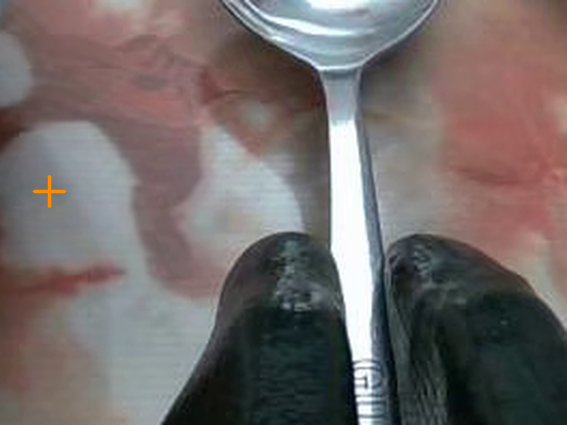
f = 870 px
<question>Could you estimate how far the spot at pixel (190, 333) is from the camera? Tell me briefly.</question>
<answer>It's roughly 110 millimeters from the lens.</answer>
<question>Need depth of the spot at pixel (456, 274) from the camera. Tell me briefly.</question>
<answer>That's 86 millimeters.</answer>
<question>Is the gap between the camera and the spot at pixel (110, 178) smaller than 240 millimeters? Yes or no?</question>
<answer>Yes.</answer>
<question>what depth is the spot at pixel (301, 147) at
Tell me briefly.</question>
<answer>Somewhere near 133 millimeters.</answer>
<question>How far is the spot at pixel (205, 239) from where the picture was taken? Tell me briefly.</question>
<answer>Depth: 119 millimeters.</answer>
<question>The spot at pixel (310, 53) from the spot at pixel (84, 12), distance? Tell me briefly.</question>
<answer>Approximately 40 millimeters.</answer>
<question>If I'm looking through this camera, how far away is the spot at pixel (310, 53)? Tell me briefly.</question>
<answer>About 138 millimeters.</answer>
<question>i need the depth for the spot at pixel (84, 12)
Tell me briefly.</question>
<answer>It's about 146 millimeters away.</answer>
